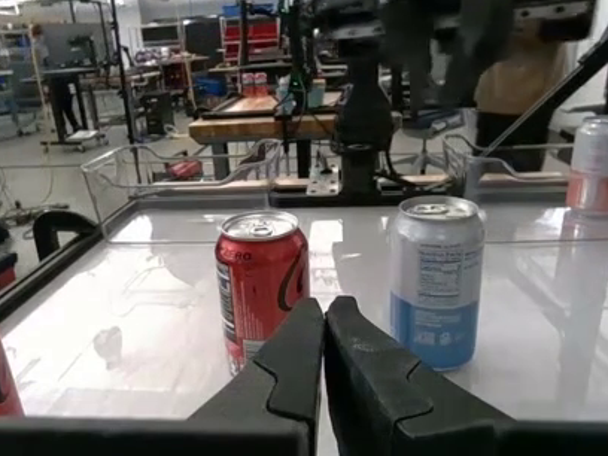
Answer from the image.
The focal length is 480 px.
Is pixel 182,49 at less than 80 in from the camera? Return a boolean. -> false
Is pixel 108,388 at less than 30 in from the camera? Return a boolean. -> true
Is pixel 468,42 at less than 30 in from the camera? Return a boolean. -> true
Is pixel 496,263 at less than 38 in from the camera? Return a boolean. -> true
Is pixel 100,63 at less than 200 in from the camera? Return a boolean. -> true
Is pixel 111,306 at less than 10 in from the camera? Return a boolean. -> false
